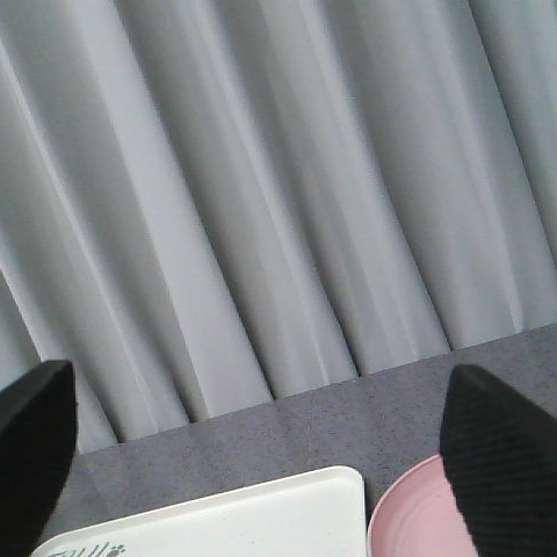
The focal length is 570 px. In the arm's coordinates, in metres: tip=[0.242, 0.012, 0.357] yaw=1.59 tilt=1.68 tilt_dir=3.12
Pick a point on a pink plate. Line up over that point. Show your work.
Pink plate: pixel (418, 521)
Spot straight below the gripper: below the image
Error right in the image ≈ 0.028 m
Error up in the image ≈ 0.303 m
Image right, in the arm's axes = (cos(yaw), sin(yaw)) = (cos(1.59), sin(1.59)) = (-0.019, 1.000)
Image up, in the arm's axes = (-sin(yaw), cos(yaw)) = (-1.000, -0.019)
Move = error right * image right + error up * image up = 0.028 * (-0.019, 1.000) + 0.303 * (-1.000, -0.019) = (-0.304, 0.022) m
Target = tip + move = (0.242, 0.012) + (-0.304, 0.022) = (-0.062, 0.034) m
Length of the move = sqrt((-0.304)^2 + 0.022^2) = 0.305 m
Lined up already (within 0.02 m)? 0.305 >= 0.02, so no
